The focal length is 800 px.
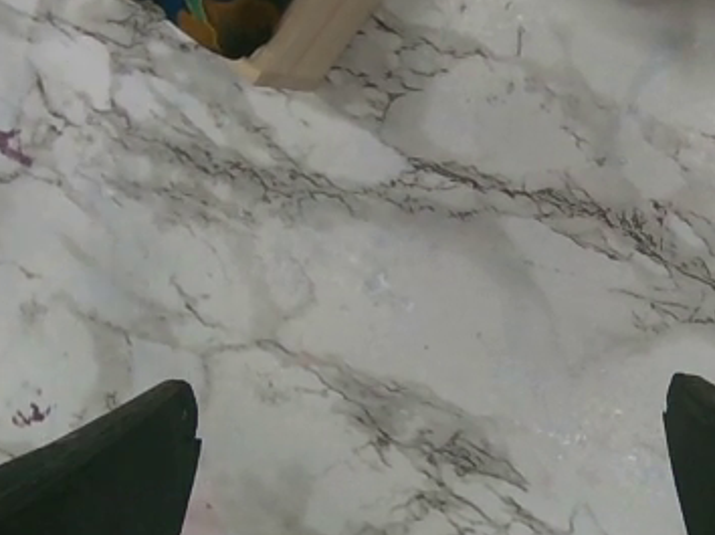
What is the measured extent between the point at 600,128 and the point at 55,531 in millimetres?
254

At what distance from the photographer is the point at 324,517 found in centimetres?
37.2

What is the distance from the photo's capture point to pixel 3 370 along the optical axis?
16.62 inches

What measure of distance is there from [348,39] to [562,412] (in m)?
0.177

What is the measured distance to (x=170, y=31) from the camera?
0.358m

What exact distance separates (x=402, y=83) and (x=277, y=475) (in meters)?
0.188

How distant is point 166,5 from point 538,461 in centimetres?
22.7

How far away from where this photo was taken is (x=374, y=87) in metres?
0.330

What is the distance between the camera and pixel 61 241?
396 millimetres

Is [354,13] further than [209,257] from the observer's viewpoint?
No

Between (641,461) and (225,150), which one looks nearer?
(641,461)

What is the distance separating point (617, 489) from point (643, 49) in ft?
0.587

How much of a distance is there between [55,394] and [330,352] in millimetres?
151

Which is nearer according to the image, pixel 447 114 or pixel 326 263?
pixel 447 114

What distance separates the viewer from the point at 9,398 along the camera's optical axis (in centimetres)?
42.4

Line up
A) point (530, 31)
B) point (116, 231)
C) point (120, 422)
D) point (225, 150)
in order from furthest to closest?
point (116, 231)
point (225, 150)
point (530, 31)
point (120, 422)

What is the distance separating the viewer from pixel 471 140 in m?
0.319

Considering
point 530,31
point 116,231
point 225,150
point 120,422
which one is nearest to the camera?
point 120,422

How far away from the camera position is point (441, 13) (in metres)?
0.315

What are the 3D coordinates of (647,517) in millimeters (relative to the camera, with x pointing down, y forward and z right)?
(106, 318, 122)

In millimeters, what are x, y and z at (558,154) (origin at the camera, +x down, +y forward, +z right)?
(-45, 308, 80)

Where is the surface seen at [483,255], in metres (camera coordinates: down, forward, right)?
(-0.005, 0.325, 0.052)

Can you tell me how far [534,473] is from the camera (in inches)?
13.09
